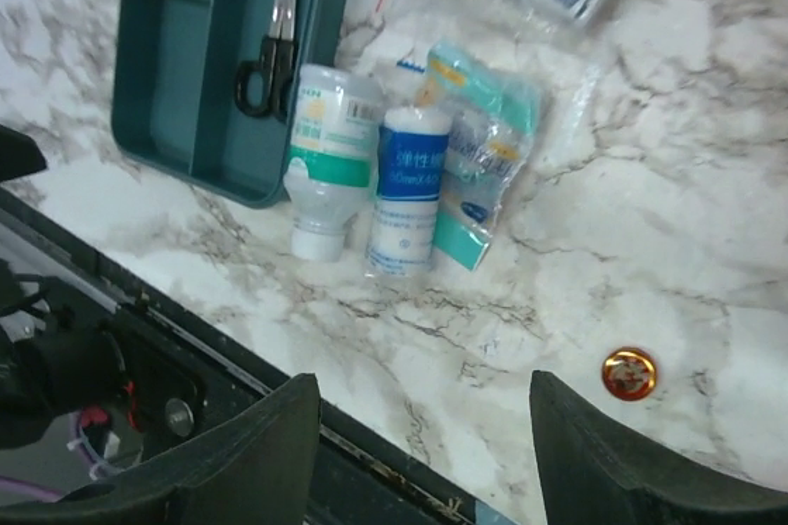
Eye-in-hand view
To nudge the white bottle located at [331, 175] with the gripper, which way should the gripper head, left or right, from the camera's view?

left

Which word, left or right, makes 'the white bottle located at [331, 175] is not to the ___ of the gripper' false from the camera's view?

left

